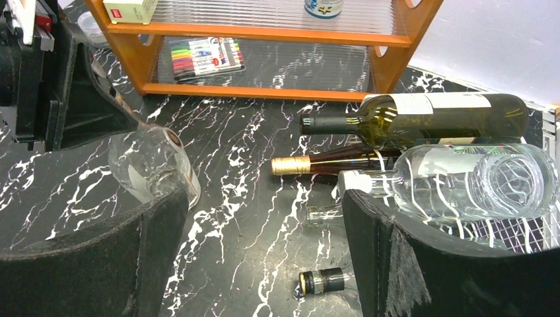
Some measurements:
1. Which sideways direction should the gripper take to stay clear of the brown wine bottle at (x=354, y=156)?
left
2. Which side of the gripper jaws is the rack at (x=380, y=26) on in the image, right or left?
right
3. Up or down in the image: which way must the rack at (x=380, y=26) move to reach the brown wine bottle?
down
